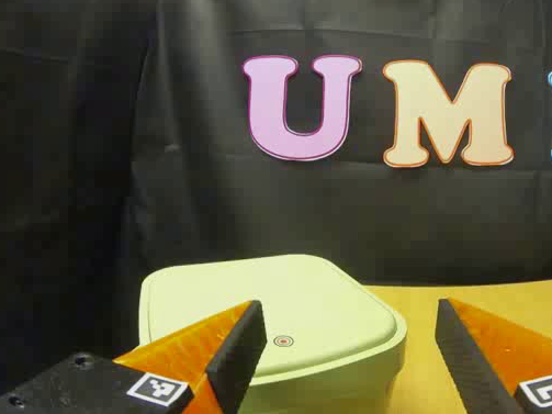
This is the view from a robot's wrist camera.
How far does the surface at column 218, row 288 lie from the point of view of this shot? Close to 30.3 cm.
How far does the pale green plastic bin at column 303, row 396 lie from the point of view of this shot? Close to 20.1 cm.
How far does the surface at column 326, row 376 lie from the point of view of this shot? Close to 19.8 cm.
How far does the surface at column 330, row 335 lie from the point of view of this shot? Close to 22.5 cm.
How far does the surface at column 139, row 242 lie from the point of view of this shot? Close to 97.0 cm.
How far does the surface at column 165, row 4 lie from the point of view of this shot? Close to 80.6 cm.
